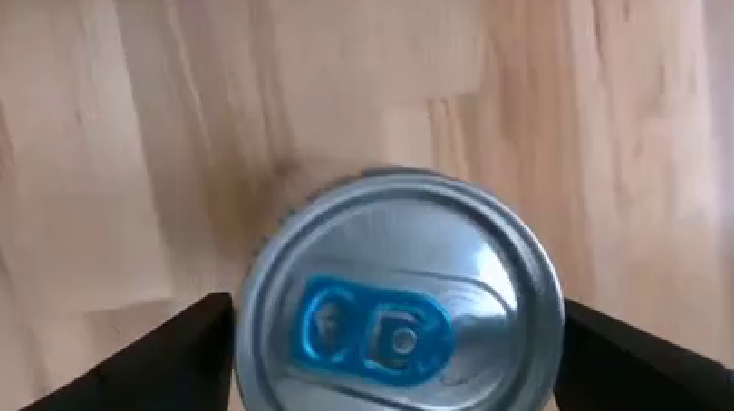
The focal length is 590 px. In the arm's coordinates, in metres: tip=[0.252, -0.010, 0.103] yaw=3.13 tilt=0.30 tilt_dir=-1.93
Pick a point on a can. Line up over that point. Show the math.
Can: pixel (394, 326)
Where the gripper would land: (402, 317)
Offset right in the picture ≈ -0.005 m
Offset up in the picture ≈ 0.004 m
Picture right, in the arm's axes = (cos(yaw), sin(yaw)) = (cos(3.13), sin(3.13)) = (-1.000, 0.012)
Picture up, in the arm's axes = (-sin(yaw), cos(yaw)) = (-0.012, -1.000)
Move = offset right × picture right + offset up × picture up = -0.005 × (-1.000, 0.012) + 0.004 × (-0.012, -1.000) = (0.005, -0.004) m
Goal = tip + move = (0.252, -0.010) + (0.005, -0.004) = (0.257, -0.014) m
Length of the move = √(0.005² + (-0.004)²) = 0.006 m
Lined up before the move (within 0.02 m)? 0.006 < 0.02, so yes
